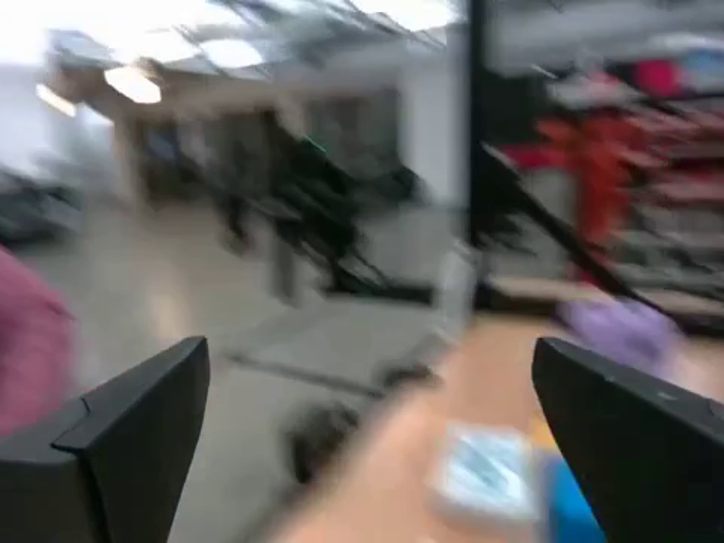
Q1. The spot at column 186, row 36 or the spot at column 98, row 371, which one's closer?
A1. spot at column 98, row 371

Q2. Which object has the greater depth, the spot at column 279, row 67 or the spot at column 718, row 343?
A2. spot at column 279, row 67

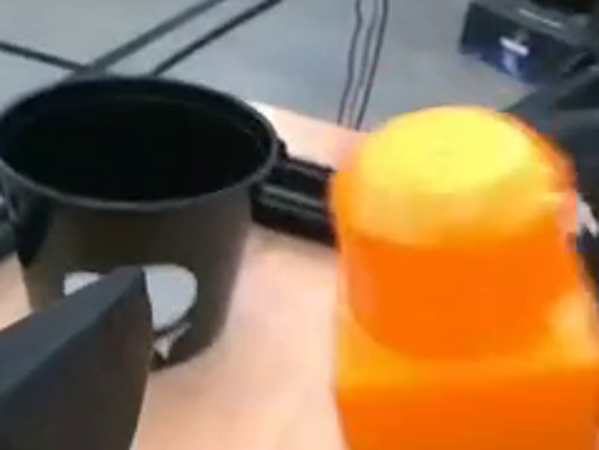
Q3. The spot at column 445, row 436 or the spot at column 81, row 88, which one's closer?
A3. spot at column 445, row 436

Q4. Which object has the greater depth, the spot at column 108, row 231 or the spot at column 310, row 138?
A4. spot at column 310, row 138

